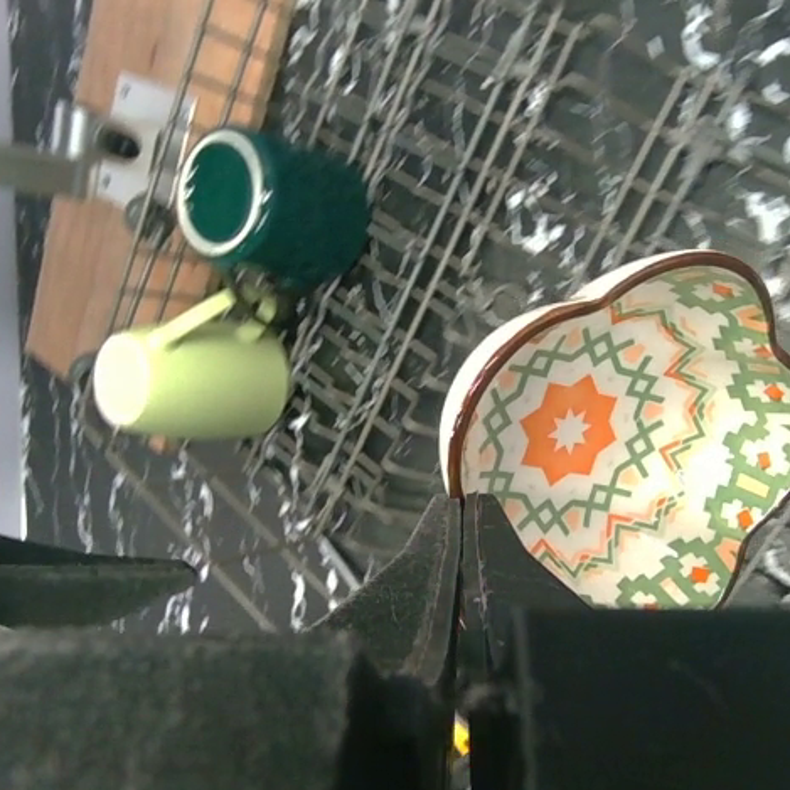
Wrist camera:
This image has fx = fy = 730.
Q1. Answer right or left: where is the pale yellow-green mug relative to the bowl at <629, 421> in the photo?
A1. Left.

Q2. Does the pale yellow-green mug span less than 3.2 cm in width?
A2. Nope.

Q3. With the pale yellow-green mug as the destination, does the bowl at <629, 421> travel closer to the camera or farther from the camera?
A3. Farther.

